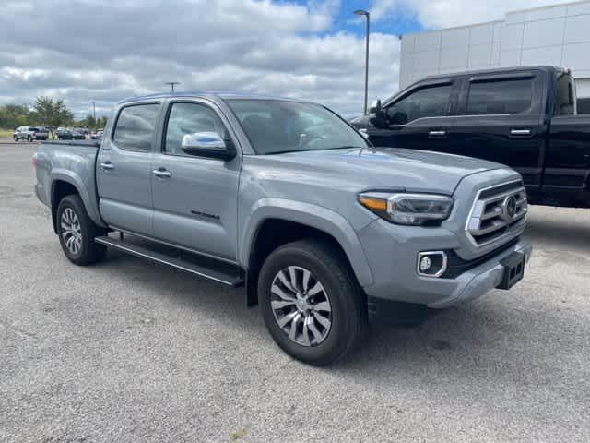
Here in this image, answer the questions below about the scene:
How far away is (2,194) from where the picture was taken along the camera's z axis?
1078 cm

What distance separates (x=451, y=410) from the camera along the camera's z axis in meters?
2.67

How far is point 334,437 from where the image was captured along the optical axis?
8.00 feet

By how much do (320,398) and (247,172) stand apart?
156 cm

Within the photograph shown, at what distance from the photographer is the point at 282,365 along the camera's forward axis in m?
3.18

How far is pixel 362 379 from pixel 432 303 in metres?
0.69

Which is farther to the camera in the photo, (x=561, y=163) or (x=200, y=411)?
(x=561, y=163)

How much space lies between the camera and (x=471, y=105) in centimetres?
644

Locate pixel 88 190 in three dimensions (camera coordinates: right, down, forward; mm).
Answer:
(-2139, -319, 4977)

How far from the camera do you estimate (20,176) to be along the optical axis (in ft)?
47.9

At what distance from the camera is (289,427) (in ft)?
8.27

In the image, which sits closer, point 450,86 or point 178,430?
point 178,430

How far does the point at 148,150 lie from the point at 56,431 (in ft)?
8.20

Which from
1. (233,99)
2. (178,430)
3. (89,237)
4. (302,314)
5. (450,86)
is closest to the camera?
(178,430)

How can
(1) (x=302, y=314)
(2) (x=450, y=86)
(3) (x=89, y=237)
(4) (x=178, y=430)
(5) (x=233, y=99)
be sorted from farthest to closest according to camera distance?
(2) (x=450, y=86) → (3) (x=89, y=237) → (5) (x=233, y=99) → (1) (x=302, y=314) → (4) (x=178, y=430)

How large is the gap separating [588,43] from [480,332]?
79.4 feet

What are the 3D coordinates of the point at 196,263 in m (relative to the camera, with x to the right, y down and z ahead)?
(-0.90, 0.38, 4.41)

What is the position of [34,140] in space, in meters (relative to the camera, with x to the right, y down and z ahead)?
(-26.97, -8.35, 49.88)

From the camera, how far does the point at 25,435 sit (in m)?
2.45

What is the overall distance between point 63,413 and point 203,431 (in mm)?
803

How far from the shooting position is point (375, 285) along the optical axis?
2.73 m

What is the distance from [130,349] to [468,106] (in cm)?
525
